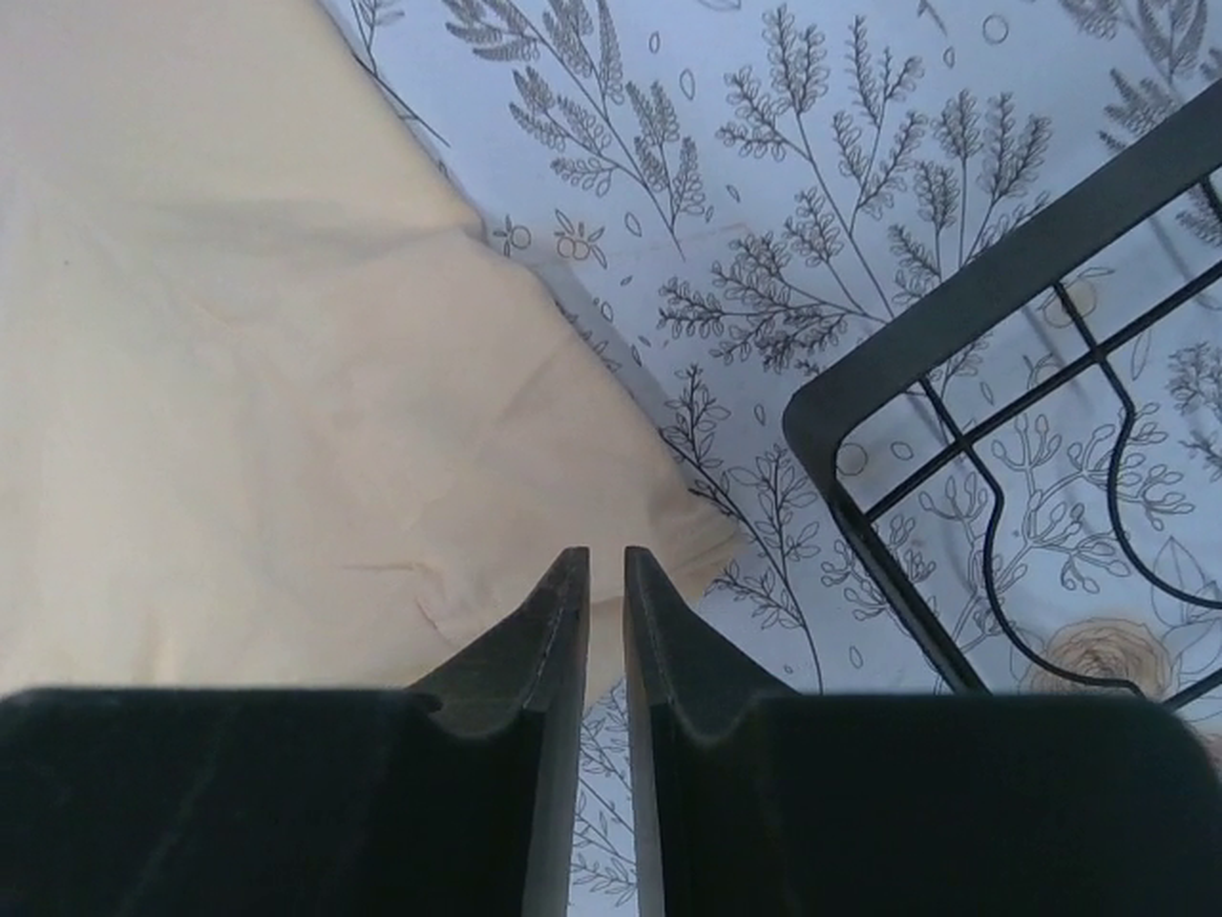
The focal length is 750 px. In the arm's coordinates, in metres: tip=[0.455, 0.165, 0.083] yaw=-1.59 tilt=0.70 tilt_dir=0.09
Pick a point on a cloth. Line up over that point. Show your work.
Cloth: pixel (308, 430)
Where the gripper would land: (626, 501)
Error right in the picture ≈ -0.088 m
Error up in the picture ≈ 0.018 m
Picture right, in the arm's axes = (cos(yaw), sin(yaw)) = (cos(-1.59), sin(-1.59)) = (-0.019, -1.000)
Picture up, in the arm's axes = (-sin(yaw), cos(yaw)) = (1.000, -0.019)
Move = error right · picture right + error up · picture up = -0.088 · (-0.019, -1.000) + 0.018 · (1.000, -0.019) = (0.020, 0.088) m
New position = tip + move = (0.455, 0.165) + (0.020, 0.088) = (0.475, 0.253) m
Length of the move = √(0.020² + 0.088²) = 0.090 m
Already lined up (within 0.02 m)? 0.090 ≥ 0.02, so no
